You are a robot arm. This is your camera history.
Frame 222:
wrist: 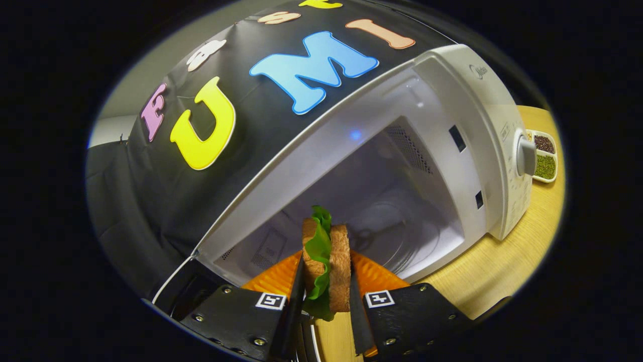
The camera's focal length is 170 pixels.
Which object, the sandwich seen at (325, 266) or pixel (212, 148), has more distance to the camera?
pixel (212, 148)
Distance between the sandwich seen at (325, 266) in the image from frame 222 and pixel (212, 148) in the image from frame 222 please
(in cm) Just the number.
49.4
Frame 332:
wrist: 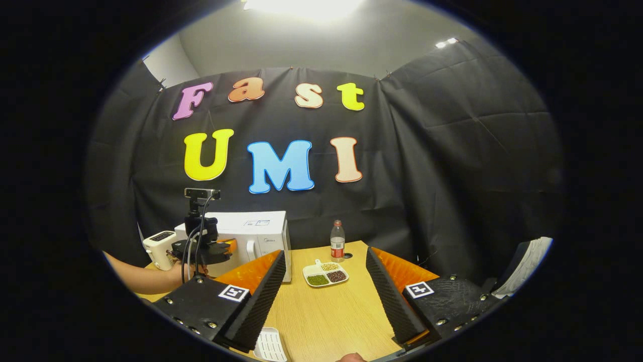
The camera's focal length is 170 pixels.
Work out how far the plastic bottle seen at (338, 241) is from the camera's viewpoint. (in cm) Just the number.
63.3
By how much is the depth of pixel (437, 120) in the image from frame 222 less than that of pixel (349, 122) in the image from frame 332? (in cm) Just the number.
82.2
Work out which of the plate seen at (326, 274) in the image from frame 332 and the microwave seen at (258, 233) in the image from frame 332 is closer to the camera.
microwave
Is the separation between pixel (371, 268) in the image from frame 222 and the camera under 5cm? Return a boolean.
False
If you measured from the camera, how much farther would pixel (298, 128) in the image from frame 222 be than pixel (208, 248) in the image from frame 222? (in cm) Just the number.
26.4
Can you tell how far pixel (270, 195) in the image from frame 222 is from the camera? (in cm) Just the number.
10.9
